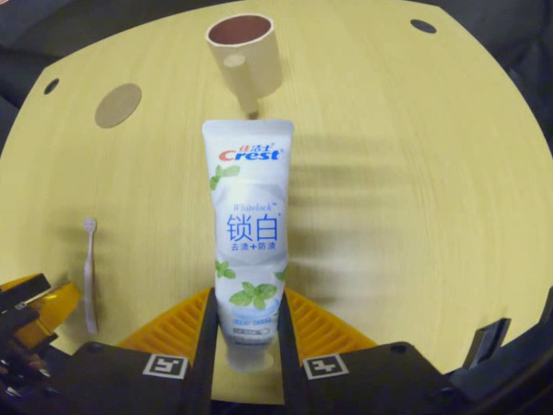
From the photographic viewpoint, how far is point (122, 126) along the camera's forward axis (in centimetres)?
33.6

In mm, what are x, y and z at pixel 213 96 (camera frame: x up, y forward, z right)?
(178, 333, -84)

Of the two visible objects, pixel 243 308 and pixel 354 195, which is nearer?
pixel 243 308

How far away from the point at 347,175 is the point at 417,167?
0.311 feet

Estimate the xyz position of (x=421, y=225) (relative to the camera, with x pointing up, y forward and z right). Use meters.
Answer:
(-0.024, 0.273, 0.170)

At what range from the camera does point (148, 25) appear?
418 millimetres

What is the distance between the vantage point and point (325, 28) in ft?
1.167

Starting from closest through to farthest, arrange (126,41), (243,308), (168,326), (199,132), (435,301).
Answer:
1. (168,326)
2. (243,308)
3. (435,301)
4. (199,132)
5. (126,41)

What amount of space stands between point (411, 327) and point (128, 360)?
293 mm

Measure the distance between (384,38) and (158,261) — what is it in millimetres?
528

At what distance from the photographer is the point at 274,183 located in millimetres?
121

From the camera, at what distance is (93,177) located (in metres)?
0.318

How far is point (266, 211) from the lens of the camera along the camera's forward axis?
11.9cm

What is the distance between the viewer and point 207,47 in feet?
1.197

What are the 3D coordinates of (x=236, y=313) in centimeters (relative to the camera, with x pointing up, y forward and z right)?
(-5.9, 11.9, -1.8)

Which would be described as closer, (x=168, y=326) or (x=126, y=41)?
(x=168, y=326)

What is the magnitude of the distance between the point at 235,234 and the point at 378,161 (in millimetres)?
239

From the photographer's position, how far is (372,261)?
0.268m

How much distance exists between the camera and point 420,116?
30.5cm

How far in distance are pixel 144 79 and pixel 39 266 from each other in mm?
412

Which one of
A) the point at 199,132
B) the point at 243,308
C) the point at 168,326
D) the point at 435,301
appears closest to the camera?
the point at 168,326

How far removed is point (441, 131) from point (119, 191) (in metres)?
0.452

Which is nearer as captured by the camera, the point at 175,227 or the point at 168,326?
the point at 168,326
